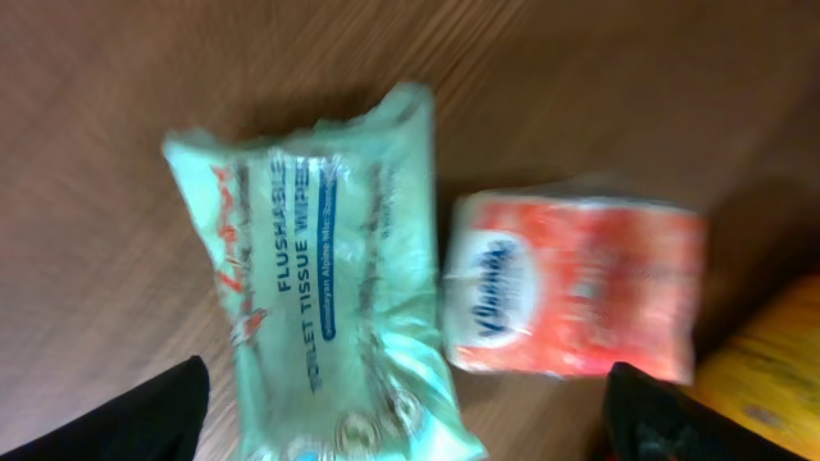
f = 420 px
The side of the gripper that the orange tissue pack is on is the right.
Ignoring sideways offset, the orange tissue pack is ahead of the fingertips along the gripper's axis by 3.7 centimeters.
